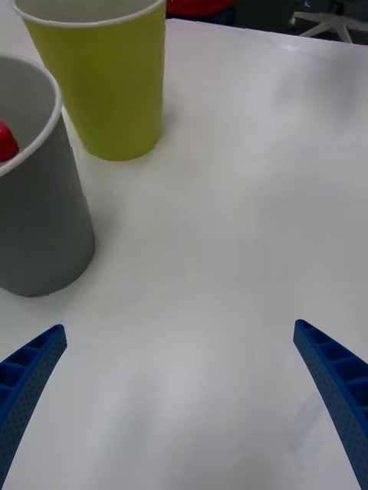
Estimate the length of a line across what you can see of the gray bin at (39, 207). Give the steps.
Real size ≈ 25.5 cm
Edges: (47, 72), (47, 294)
Size in pixels = 294 - 72 = 222 px
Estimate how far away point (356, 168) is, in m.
0.513
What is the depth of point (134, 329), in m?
0.373
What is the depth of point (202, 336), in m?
0.369
